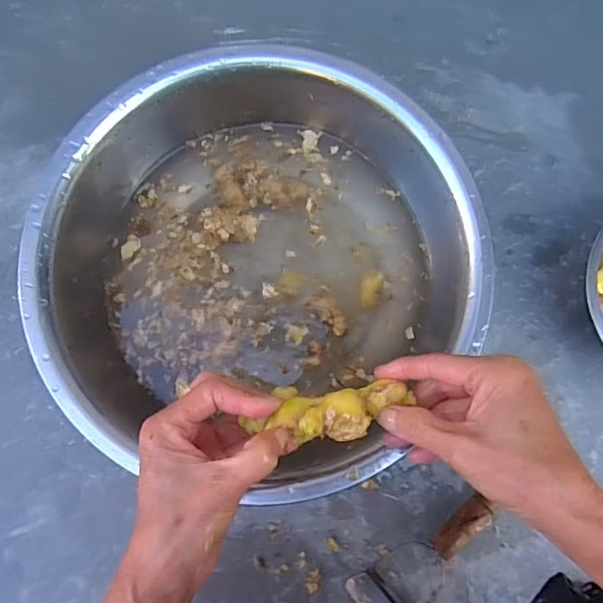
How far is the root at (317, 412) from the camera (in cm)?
29.0
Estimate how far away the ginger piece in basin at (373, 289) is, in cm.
42.3
